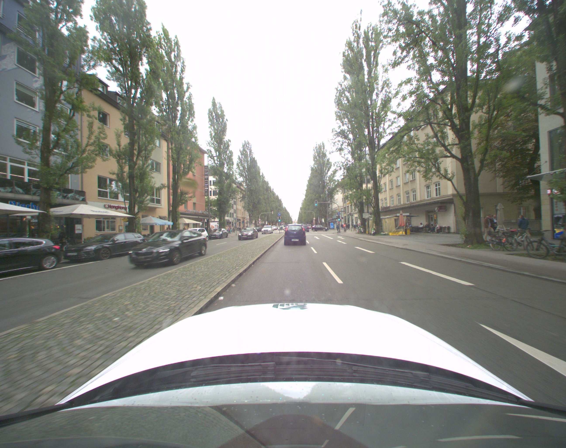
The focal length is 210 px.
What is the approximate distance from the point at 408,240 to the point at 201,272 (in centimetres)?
1674

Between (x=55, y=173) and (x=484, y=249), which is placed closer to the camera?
(x=484, y=249)

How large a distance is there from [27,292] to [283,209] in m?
34.9

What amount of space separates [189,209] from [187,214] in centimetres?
445

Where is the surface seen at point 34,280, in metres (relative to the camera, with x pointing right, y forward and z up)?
(-8.19, 6.87, -1.86)

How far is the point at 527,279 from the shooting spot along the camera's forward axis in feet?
18.7

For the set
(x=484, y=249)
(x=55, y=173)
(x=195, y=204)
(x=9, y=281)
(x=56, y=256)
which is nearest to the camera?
(x=9, y=281)

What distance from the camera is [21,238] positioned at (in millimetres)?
16843

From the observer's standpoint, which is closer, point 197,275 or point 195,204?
point 197,275

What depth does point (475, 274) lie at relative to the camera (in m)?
6.23

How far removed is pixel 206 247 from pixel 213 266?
16.2 feet

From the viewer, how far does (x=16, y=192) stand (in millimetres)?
15225

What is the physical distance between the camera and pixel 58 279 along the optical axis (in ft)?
23.1

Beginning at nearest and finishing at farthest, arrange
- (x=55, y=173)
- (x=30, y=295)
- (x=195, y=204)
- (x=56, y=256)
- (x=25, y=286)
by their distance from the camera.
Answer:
(x=30, y=295) < (x=25, y=286) < (x=56, y=256) < (x=55, y=173) < (x=195, y=204)

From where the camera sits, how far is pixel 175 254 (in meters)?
9.14

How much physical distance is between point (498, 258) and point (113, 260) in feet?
57.8

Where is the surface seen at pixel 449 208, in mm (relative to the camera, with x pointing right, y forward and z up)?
(18110, 23674, 1544)

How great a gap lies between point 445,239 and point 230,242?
1900cm

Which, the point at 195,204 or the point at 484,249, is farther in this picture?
the point at 195,204

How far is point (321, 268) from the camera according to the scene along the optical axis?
23.8 feet

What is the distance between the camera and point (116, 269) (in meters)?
8.46

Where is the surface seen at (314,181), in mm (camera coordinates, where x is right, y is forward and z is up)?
(10107, 76991, 14830)

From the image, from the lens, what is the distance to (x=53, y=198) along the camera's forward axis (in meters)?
13.9
